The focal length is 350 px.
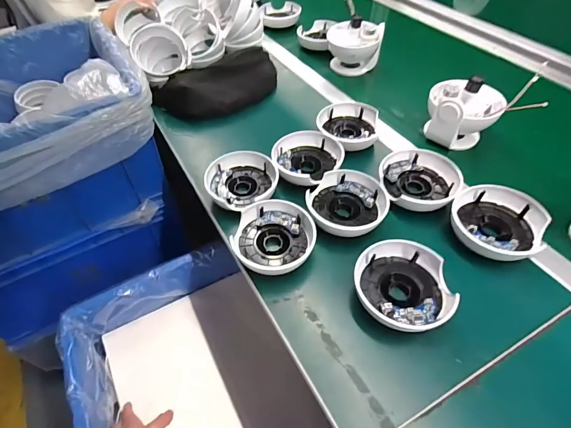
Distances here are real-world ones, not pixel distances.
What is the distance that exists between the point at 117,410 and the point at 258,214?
455 millimetres

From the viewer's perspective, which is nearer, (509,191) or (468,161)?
(509,191)

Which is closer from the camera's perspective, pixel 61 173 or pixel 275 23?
pixel 61 173

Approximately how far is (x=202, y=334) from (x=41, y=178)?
0.435 metres

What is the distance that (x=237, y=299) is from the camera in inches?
28.65

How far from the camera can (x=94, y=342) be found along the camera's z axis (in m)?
0.639

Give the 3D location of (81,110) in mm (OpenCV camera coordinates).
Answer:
(-344, -174, 551)

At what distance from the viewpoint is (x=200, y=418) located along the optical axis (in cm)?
64.0

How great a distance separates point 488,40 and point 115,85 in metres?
0.892

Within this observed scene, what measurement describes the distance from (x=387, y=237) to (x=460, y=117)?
0.797 ft

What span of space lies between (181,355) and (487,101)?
738 millimetres

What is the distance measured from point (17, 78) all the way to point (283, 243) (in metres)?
0.781

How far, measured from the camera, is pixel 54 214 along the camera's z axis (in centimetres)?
66.3

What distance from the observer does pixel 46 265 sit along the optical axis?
0.731 metres

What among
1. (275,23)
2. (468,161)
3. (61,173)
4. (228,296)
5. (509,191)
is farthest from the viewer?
(275,23)

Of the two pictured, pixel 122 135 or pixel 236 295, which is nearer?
pixel 122 135

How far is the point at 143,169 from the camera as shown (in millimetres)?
714

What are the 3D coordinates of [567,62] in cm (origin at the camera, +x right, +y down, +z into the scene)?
(63.1, -34.2, 84.7)

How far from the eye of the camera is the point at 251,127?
0.747m

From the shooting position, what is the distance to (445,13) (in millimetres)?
1051

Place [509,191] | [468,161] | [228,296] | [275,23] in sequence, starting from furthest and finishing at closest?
[275,23]
[228,296]
[468,161]
[509,191]

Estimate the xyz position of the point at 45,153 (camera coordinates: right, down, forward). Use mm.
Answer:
(-412, -104, 556)

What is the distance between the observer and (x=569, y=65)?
32.79 inches
